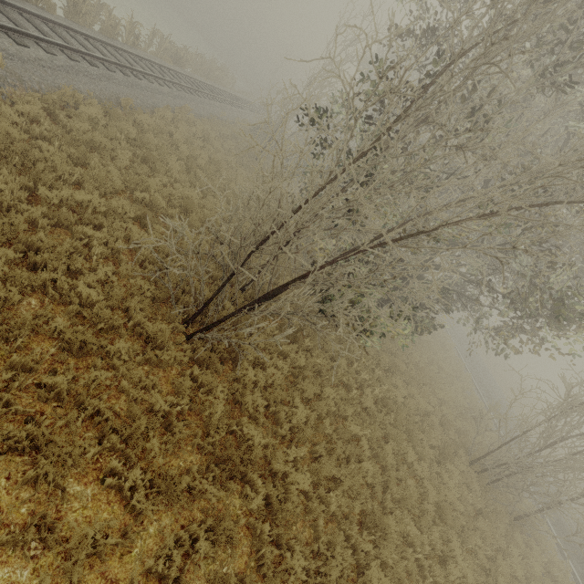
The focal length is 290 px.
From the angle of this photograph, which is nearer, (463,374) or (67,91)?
(67,91)

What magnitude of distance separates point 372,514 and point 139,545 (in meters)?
5.01

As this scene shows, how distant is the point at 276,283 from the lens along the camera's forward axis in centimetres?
1130

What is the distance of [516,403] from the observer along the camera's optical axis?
28.9 metres

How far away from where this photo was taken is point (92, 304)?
222 inches

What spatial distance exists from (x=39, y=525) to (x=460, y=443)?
14.4 metres

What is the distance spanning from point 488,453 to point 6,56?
2079 centimetres

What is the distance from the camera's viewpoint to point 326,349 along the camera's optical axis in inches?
416

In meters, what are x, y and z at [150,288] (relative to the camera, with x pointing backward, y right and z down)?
(-6.89, -3.35, -0.08)

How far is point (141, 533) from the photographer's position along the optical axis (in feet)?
13.4

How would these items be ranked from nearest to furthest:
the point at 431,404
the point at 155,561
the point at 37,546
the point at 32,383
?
1. the point at 37,546
2. the point at 155,561
3. the point at 32,383
4. the point at 431,404

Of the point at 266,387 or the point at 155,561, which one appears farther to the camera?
the point at 266,387

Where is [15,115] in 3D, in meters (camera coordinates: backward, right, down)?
(-7.01, -6.62, -4.24)

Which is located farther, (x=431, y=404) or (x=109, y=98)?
(x=431, y=404)

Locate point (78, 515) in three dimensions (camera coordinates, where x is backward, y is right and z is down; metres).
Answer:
(-3.79, -2.77, 2.89)

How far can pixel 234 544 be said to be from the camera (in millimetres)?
4625

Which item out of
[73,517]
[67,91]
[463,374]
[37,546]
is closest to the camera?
[37,546]

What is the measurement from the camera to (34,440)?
3865mm

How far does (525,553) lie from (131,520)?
14107mm

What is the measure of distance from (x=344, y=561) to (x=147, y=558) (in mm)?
3392

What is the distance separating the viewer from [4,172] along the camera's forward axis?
6.01 metres

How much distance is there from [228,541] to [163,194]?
9.13 metres

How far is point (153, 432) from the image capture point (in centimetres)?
475
